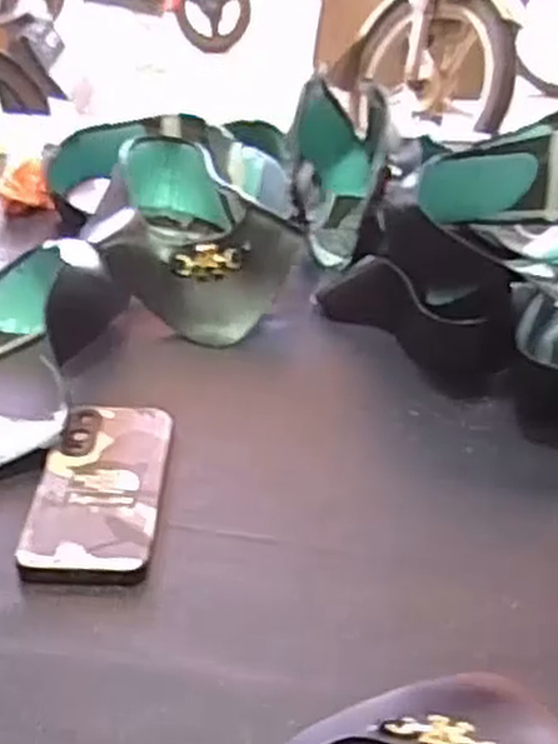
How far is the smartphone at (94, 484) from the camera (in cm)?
58.5
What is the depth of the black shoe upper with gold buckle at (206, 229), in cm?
79.3
